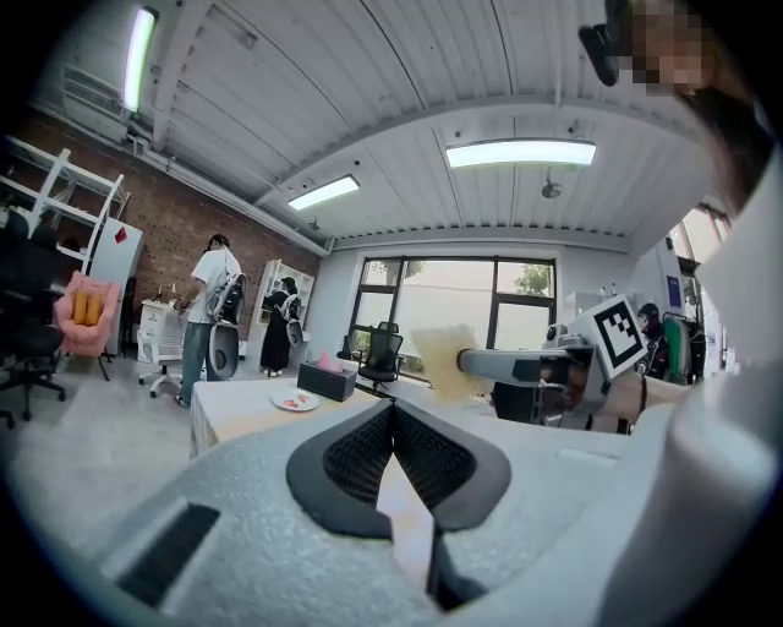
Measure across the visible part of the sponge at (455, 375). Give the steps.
True span ≈ 8.0 cm
Opposite edges: (440, 327), (464, 401)
Span in pixels = √((464 - 440)² + (401 - 327)²) = 78 px
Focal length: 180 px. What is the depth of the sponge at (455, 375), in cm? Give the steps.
Depth = focal length × true span / span in pixels = 180 × 8.0 / 78 = 18.5 cm
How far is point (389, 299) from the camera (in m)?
3.65
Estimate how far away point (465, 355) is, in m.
0.17
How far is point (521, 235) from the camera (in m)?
2.35
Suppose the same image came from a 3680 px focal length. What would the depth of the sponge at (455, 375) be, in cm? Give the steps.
Depth = focal length × true span / span in pixels = 3680 × 8.0 / 78 = 377.4 cm
